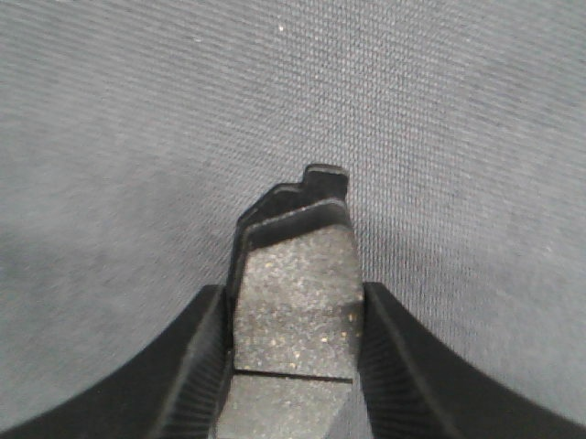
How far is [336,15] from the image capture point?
0.15 m

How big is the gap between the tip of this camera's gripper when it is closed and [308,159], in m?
0.06

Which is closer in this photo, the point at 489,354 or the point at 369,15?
the point at 369,15

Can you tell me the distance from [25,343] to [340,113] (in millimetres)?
139

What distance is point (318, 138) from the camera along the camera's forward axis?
160 mm

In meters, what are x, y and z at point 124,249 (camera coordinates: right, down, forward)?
(-0.060, 0.016, 0.161)

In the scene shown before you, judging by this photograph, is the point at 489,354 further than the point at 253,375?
Yes

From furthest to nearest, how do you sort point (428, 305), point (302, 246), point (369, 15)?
point (428, 305) → point (369, 15) → point (302, 246)

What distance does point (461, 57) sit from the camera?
0.525ft

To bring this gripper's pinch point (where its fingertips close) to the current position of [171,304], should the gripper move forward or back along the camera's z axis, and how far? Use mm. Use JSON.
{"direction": "forward", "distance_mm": 46}

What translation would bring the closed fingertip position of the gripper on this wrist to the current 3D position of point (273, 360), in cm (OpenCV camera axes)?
(-0.5, 1.0, -0.3)

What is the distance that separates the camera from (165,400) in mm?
68

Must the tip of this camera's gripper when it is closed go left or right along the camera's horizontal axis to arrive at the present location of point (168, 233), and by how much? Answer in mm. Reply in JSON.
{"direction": "left", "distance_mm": 44}

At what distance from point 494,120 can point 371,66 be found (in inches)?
1.96

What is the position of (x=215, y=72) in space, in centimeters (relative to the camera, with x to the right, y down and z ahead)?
(-2.6, -4.5, 15.3)

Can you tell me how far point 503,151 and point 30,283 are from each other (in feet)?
0.58

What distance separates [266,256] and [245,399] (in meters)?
0.04

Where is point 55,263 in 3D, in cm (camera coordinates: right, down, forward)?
(-8.3, 2.1, 15.9)

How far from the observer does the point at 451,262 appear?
17.4 cm

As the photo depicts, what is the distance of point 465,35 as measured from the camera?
159mm

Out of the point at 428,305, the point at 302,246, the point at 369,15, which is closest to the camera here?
the point at 302,246

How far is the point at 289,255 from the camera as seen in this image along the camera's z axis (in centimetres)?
10.8

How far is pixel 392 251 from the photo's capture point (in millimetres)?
171

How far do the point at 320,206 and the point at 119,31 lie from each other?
0.09 metres

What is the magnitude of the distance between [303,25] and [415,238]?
3.40 inches

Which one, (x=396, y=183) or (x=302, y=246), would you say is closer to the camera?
(x=302, y=246)

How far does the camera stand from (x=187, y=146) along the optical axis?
0.16 meters
